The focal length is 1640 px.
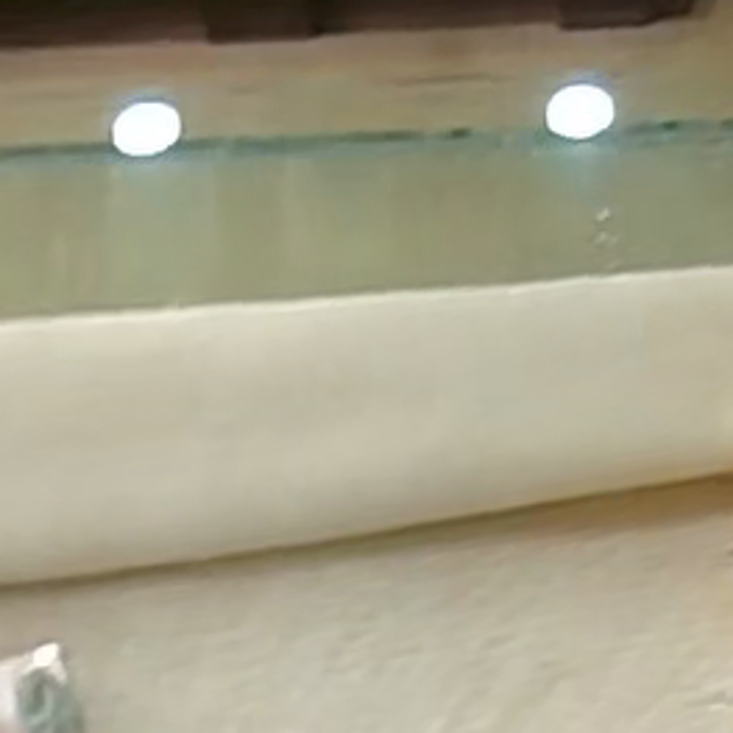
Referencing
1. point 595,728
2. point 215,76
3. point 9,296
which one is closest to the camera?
point 595,728

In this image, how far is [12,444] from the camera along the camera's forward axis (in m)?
0.559

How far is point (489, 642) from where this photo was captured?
1.744 ft

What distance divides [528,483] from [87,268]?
35.0cm

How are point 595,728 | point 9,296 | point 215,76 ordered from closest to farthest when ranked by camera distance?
point 595,728 → point 9,296 → point 215,76

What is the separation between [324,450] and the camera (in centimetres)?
55.2

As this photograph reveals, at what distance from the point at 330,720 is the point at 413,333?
0.129m

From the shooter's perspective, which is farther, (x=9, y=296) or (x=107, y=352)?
(x=9, y=296)

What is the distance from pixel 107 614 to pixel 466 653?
123 millimetres

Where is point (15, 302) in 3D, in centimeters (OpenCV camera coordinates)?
(-17.3, -3.1, 83.3)

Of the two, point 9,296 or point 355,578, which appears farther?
point 9,296

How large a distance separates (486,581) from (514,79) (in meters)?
1.453

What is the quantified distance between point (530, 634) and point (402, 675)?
0.144ft

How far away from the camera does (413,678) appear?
52.7 cm

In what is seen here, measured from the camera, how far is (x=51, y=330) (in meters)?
0.565

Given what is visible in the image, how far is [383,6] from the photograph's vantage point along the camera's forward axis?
1.890 meters

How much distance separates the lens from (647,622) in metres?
0.530

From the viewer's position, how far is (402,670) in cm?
52.9

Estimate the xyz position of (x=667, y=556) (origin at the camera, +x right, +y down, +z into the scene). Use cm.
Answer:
(10.1, 6.4, 54.0)

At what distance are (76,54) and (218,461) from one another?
1561 millimetres

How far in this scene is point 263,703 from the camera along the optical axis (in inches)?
20.94

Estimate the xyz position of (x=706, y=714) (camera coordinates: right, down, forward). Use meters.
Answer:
(0.108, 0.111, 0.509)
